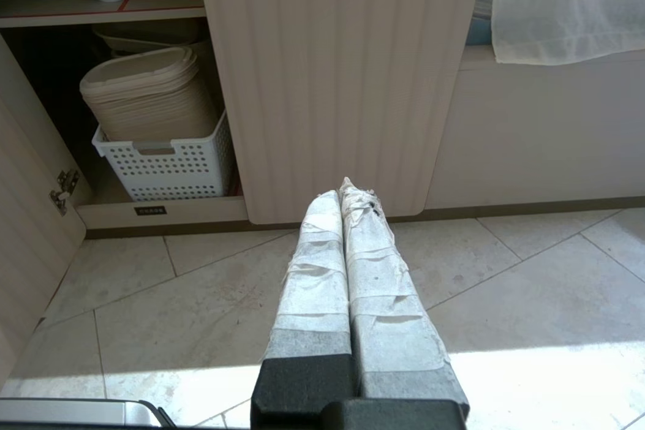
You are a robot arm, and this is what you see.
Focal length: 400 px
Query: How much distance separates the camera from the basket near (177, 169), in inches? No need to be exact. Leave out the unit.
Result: 33
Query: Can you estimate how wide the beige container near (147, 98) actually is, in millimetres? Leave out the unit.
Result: 225
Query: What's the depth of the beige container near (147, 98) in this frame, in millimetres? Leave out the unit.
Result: 744
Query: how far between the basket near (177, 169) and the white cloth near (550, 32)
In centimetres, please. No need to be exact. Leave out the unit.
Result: 75
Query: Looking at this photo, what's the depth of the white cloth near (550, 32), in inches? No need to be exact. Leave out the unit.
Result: 26
